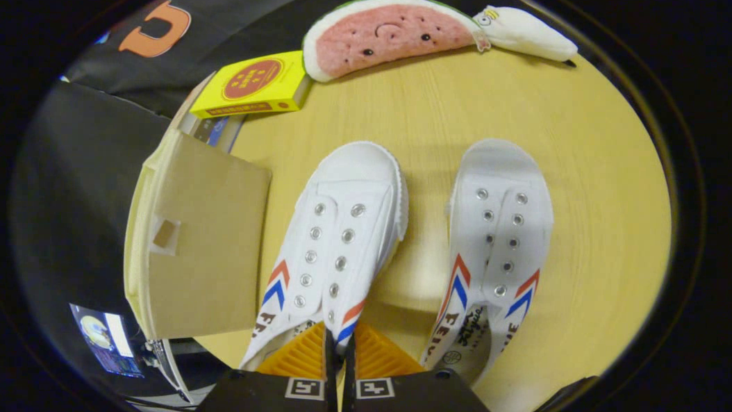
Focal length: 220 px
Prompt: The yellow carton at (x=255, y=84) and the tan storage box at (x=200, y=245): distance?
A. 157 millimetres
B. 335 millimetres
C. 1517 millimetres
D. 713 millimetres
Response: B

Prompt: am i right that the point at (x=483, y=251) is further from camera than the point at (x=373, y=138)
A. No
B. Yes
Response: A

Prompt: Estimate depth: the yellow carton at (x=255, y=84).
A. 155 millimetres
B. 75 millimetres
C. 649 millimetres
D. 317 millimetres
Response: D

